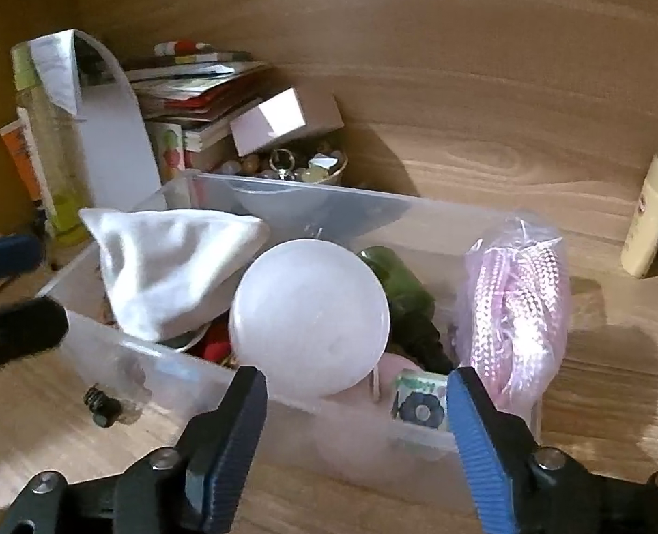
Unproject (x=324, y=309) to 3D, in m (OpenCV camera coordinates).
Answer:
(-0.002, 0.017, 0.168)

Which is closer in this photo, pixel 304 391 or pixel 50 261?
pixel 304 391

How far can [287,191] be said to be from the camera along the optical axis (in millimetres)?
287

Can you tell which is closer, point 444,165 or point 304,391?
point 304,391

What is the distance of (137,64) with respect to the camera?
0.366 meters

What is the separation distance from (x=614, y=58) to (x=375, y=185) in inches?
9.78

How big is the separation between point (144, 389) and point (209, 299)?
2.51 inches

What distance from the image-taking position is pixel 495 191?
1.158 ft

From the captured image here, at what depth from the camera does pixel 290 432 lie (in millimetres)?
170

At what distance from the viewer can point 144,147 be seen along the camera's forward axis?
31.8cm

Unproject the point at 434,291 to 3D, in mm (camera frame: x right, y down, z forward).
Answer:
(74, 17, 291)

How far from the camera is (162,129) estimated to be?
0.326 m

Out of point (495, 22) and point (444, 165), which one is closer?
point (495, 22)

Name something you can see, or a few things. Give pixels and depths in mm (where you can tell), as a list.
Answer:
- clear plastic bin [293,428]
- white cloth [170,264]: 211 mm
- small black clip [105,408]: 220 mm
- black flower [419,401]: 166 mm
- bag [518,312]: 128 mm
- white round lid [310,319]: 166 mm

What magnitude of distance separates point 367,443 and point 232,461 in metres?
0.081

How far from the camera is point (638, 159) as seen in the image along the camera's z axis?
10.80 inches

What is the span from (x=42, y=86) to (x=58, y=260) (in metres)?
0.174

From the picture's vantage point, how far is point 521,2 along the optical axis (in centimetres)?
25.1
